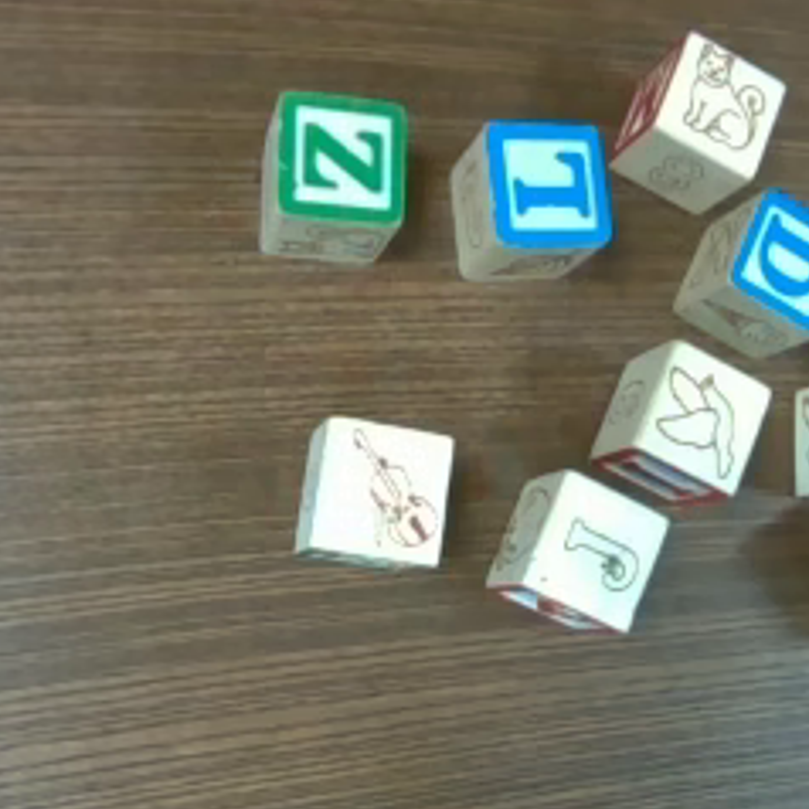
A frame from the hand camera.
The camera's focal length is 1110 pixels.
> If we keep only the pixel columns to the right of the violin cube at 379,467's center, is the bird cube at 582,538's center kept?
yes
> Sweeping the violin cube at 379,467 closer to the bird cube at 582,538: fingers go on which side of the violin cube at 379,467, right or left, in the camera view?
left
